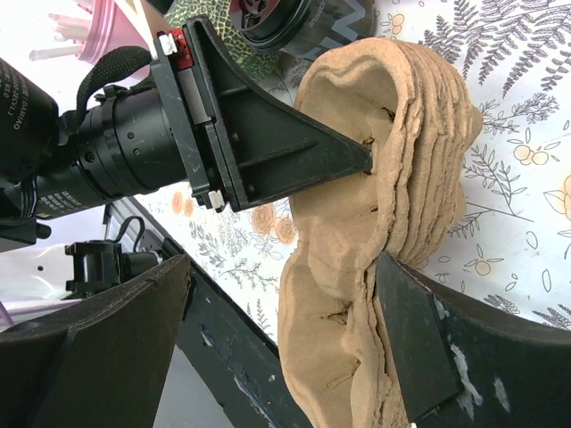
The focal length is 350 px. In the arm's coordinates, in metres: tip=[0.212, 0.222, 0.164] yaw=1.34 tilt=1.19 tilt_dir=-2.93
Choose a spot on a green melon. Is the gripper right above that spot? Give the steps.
Green melon: at (259, 66)
Where the gripper would land: (338, 262)
Error right in the picture ≈ -0.144 m
Error up in the picture ≈ 0.190 m
Picture right, in the arm's axes = (cos(yaw), sin(yaw)) = (cos(1.34), sin(1.34)) = (0.229, 0.973)
Picture up, in the arm's axes = (-sin(yaw), cos(yaw)) = (-0.973, 0.229)
Move = error right × picture right + error up × picture up = -0.144 × (0.229, 0.973) + 0.190 × (-0.973, 0.229) = (-0.218, -0.097) m
Goal = tip + move = (0.212, 0.222) + (-0.218, -0.097) = (-0.006, 0.125) m
Distance to move = √((-0.218)² + (-0.097)²) = 0.239 m
Lined up (within 0.02 m)? 0.239 ≥ 0.02, so no
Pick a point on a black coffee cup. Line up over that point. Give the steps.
Black coffee cup: at (302, 28)
Where the gripper would land: (338, 262)
Error right in the picture ≈ -0.050 m
Error up in the picture ≈ 0.164 m
Picture right, in the arm's axes = (cos(yaw), sin(yaw)) = (cos(1.34), sin(1.34)) = (0.229, 0.973)
Picture up, in the arm's axes = (-sin(yaw), cos(yaw)) = (-0.973, 0.229)
Move = error right × picture right + error up × picture up = -0.050 × (0.229, 0.973) + 0.164 × (-0.973, 0.229) = (-0.171, -0.011) m
Goal = tip + move = (0.212, 0.222) + (-0.171, -0.011) = (0.041, 0.211) m
Distance to move = √((-0.171)² + (-0.011)²) = 0.171 m
Lined up already (within 0.02 m)? 0.171 ≥ 0.02, so no
